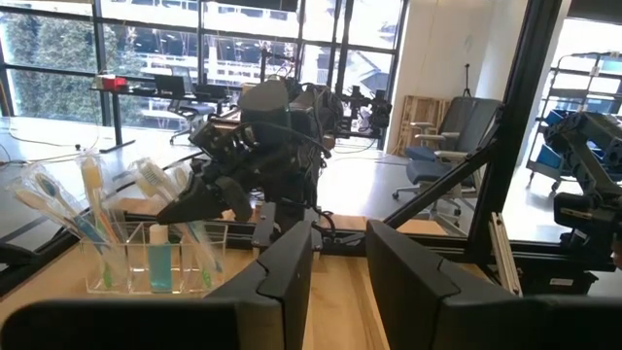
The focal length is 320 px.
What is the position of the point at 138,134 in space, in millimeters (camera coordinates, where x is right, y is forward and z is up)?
(-2357, 4224, 585)

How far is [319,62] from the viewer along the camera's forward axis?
4.304m

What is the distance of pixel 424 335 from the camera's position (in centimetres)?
6.5

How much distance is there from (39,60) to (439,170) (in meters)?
5.099

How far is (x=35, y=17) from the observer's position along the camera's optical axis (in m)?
3.967

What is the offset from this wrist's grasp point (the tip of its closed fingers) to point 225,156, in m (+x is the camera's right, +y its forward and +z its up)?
(-0.123, 0.297, 0.047)

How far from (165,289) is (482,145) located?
1.814ft

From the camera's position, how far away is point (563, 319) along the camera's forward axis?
35mm

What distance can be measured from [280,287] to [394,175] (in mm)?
4106

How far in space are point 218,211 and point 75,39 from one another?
16.564 ft

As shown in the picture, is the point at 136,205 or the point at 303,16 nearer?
the point at 136,205

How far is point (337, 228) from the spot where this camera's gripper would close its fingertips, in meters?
0.527

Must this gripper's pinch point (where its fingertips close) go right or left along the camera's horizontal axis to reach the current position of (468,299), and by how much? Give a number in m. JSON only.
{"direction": "right", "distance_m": 0.018}

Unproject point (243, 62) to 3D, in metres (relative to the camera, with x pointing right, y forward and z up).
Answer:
(-0.932, 4.206, 1.544)

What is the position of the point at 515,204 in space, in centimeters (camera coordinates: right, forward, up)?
(214.2, 330.0, -28.2)

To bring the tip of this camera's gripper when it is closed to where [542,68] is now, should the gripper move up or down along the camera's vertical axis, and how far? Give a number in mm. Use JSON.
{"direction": "up", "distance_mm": 191}

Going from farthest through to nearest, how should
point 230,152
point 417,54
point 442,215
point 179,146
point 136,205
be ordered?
point 417,54 > point 179,146 > point 442,215 > point 136,205 > point 230,152

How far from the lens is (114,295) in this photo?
1.398 feet

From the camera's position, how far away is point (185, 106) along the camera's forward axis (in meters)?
3.996

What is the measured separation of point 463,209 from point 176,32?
4097 mm

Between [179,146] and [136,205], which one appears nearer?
[136,205]

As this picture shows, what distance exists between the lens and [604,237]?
601 millimetres

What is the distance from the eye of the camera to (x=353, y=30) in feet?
14.084

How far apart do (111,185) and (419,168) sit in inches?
92.91

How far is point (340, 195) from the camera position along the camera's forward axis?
3144 millimetres

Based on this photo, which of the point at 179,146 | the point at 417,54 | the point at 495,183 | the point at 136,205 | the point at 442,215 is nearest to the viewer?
the point at 495,183

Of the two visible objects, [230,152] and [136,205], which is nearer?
[230,152]
